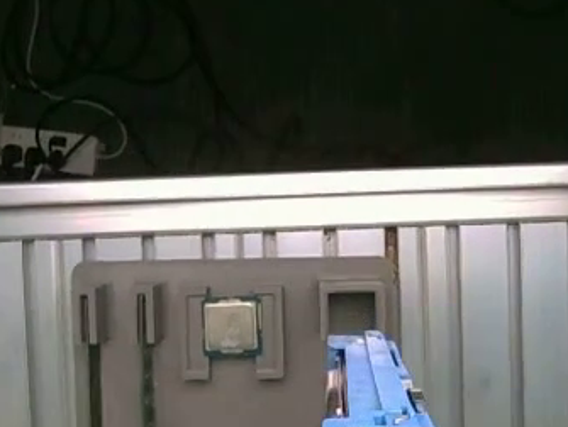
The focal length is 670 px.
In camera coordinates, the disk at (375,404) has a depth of 16.2 cm.
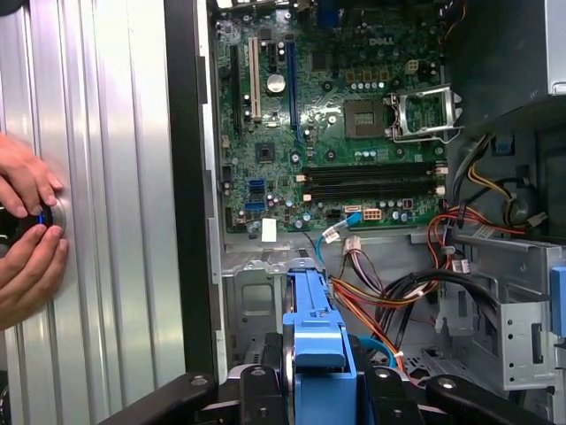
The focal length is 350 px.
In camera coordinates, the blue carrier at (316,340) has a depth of 12.2 cm.
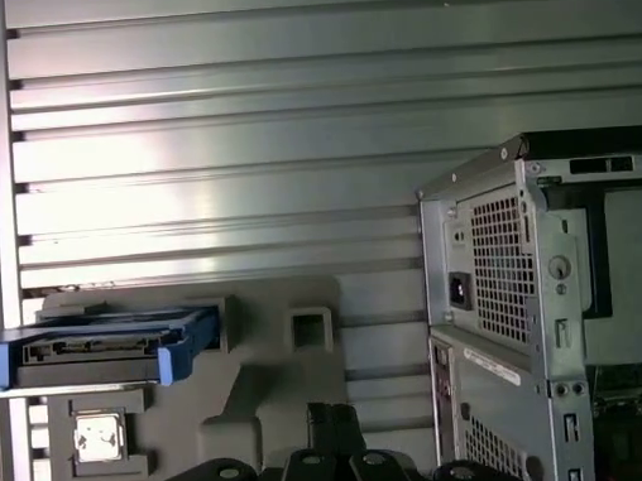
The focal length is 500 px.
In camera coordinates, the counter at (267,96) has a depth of 37.6 cm.
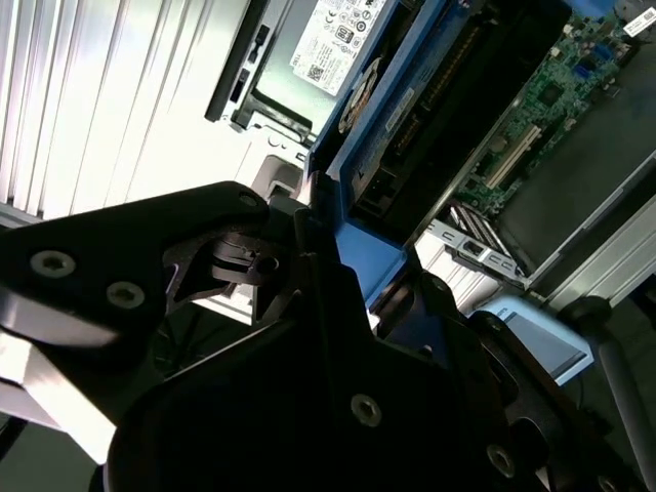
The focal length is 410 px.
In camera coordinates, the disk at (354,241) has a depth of 13.1 cm.
